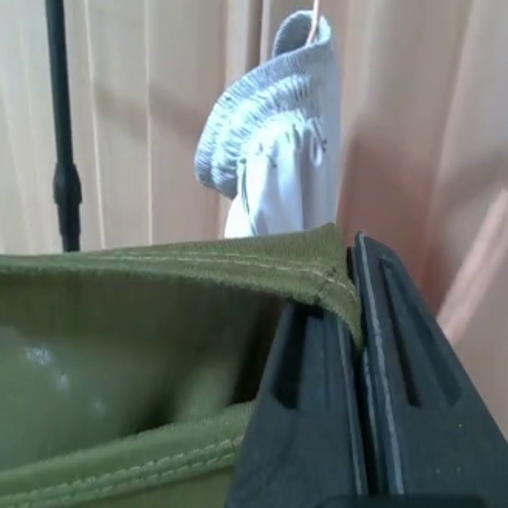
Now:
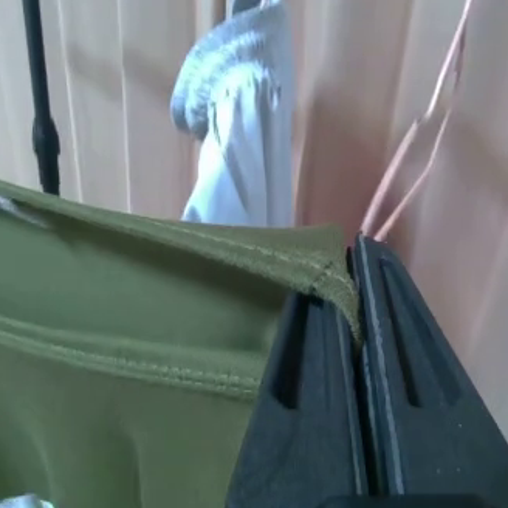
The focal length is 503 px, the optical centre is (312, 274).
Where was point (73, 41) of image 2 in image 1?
[99, 80]
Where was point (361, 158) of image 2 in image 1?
[405, 206]
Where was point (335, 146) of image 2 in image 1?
[376, 192]
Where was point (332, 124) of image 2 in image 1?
[373, 168]
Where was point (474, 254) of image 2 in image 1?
out of view
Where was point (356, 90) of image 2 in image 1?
[401, 131]
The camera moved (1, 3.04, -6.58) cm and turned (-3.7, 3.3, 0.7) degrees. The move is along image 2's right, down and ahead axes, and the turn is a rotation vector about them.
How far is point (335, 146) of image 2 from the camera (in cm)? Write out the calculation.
In image 1: (376, 192)
Lens distortion: small
With the camera's turn undone = (376, 192) rotated by (3.7, -3.3, -0.7) degrees = (346, 158)
Parallax in y = 158 - 146 = 12 px
Pixels from centre = 158 - 274 = -116 px
Depth = (focal length * move down - pixels from centre * move ahead) / parallax = (503 * 3.04 - (-116) * (-6.58)) / 12 = (1529.12 - 763.28) / 12 = 765.84 / 12 = 63.8 cm
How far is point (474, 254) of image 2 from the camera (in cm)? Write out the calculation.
In image 1: out of view, so can't triangulate
Depth ~ 61.2 cm
